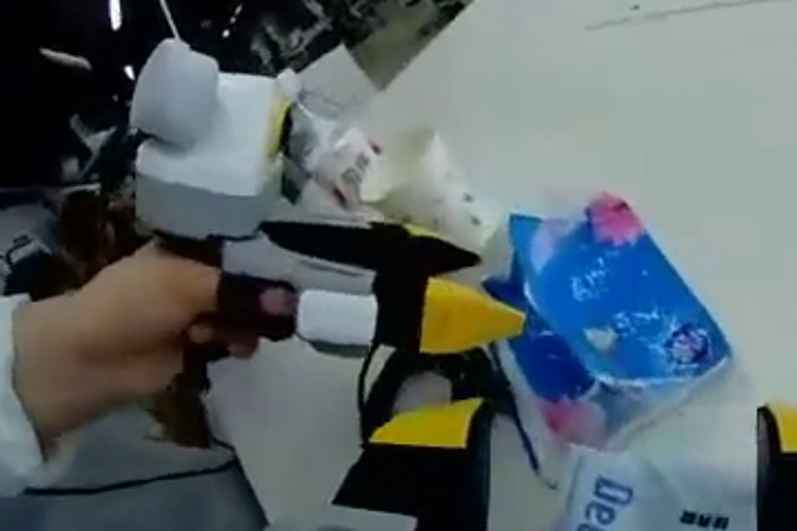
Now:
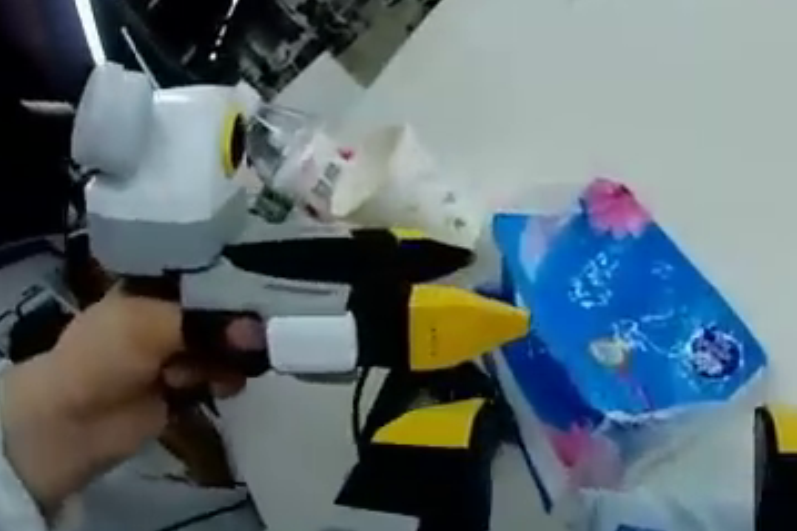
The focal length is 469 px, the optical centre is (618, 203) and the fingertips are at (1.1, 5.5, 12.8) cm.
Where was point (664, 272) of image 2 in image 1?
[652, 275]
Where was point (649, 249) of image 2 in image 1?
[641, 257]
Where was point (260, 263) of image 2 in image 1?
[295, 241]
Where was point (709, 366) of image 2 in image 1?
[683, 354]
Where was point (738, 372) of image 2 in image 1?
[706, 360]
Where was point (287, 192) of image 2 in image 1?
[317, 175]
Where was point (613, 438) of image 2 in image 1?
[601, 405]
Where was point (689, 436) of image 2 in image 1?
[668, 407]
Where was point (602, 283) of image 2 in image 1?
[600, 281]
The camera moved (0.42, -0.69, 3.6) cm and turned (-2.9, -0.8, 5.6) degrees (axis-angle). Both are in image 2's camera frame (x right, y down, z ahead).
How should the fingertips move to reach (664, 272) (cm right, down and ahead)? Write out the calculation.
Match in image 1: (652, 275)
Lens distortion: small
Without the rotation = (652, 275) rotated by (2.9, 0.8, -5.6) degrees = (664, 247)
Parallax in y = 247 - 272 = -25 px
Pixels from centre = 247 - 203 = 44 px
Depth = (focal length · move down - pixels from centre · move ahead) / parallax = (469 · (-0.69) - 44 · 3.6) / (-25) = (-323.61 - 158.4) / (-25) = -482.01 / (-25) = 19.3 cm
Right of the camera = (x - centre x) · depth / focal length = (664 - 618) · 19.3 / 469 = 1.9 cm
Down from the camera = (y - centre y) · depth / focal length = (272 - 203) · 19.3 / 469 = 2.8 cm
From the fingertips = (right, down, depth) - fingertips = (1.9, 2.8, 19.3) - (1.1, 5.5, 12.8) = (0.8, -2.7, 6.5) cm
Between the fingers? no
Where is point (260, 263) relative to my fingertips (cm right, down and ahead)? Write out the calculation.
Match in image 1: (295, 241)
Lens distortion: too large to triangulate
Depth ≈ 14.8 cm
Right of the camera ≈ -14.5 cm
Down from the camera ≈ 2.4 cm
From the fingertips = (right, down, depth) - fingertips = (-14.5, 2.4, 14.8) - (1.1, 5.5, 12.8) = (-15.6, -3.1, 2.0) cm
Between the fingers? no
